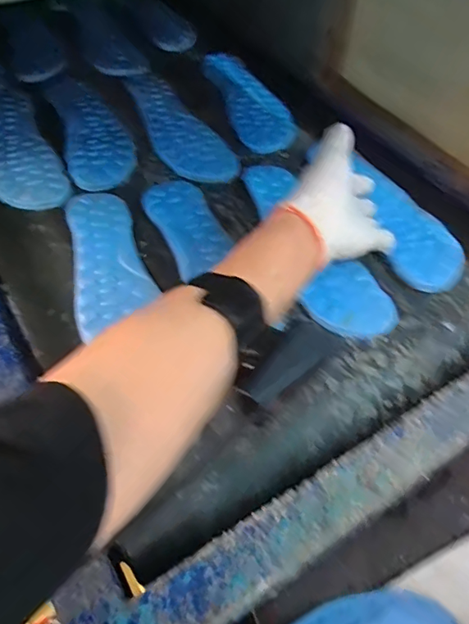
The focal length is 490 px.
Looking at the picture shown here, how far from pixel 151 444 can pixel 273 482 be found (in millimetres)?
171

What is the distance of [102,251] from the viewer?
1.706ft

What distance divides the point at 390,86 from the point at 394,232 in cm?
26.9

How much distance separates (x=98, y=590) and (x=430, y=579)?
0.974 ft

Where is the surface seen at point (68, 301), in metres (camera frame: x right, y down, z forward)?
(-0.161, -0.010, 0.476)

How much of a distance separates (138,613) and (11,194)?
461 mm

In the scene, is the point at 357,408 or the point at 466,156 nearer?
the point at 357,408

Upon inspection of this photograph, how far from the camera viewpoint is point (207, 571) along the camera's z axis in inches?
13.30

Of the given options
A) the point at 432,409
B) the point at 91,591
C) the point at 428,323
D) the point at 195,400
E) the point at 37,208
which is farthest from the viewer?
the point at 37,208

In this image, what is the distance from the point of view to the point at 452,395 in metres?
0.426

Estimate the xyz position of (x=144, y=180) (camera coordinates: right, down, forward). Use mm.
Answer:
(-109, -159, 592)

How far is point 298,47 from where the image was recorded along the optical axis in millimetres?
756

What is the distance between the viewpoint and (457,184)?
0.614 meters

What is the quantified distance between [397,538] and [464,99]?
51.8cm

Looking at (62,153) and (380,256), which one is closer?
(380,256)

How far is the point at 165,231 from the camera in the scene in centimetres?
53.4

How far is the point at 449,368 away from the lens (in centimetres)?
45.9

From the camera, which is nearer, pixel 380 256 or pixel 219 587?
pixel 219 587

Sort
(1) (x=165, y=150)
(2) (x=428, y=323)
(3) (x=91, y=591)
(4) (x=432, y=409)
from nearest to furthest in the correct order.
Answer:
(3) (x=91, y=591) → (4) (x=432, y=409) → (2) (x=428, y=323) → (1) (x=165, y=150)

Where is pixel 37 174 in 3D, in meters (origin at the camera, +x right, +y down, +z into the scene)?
(-0.235, -0.165, 0.584)

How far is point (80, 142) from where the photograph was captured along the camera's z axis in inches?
24.06

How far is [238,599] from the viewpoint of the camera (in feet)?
1.071

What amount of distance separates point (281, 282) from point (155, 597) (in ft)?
0.753
